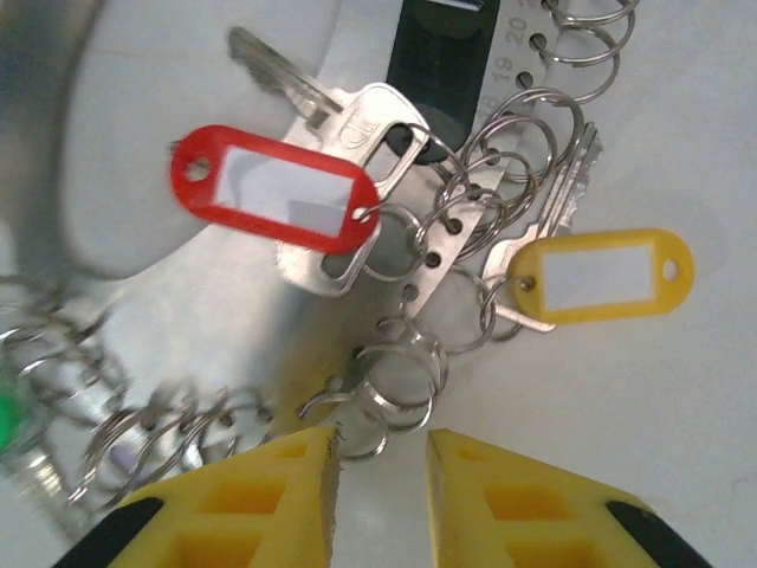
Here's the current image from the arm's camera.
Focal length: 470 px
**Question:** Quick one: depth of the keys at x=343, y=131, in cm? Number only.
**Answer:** 11.0

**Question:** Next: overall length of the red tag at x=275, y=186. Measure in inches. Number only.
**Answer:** 2.0

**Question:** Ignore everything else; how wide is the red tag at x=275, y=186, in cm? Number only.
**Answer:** 2.2

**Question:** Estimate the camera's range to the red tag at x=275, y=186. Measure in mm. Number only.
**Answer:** 108

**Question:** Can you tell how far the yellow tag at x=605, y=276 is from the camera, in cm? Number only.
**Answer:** 12.0

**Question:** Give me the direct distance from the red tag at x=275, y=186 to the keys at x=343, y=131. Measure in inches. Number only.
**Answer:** 0.8

